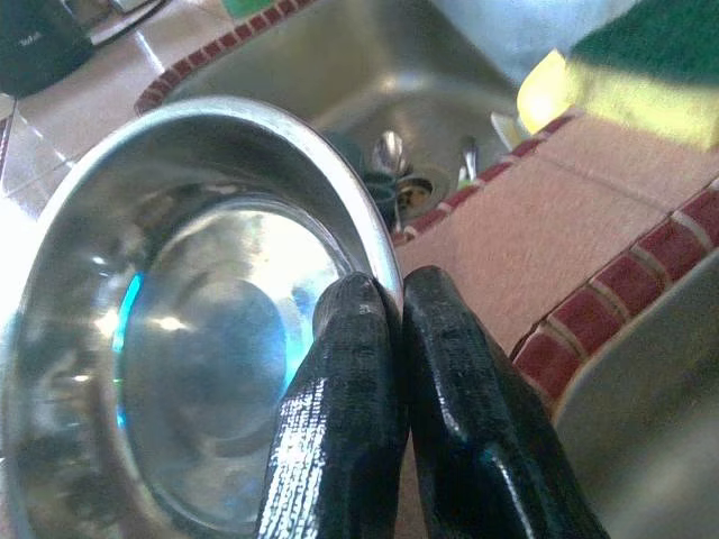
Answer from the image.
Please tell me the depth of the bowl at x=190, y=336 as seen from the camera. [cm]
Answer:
16.6 cm
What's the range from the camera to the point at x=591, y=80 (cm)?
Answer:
19.1 cm
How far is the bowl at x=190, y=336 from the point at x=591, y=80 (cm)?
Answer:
19.2 cm
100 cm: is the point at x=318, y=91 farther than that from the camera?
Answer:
Nope
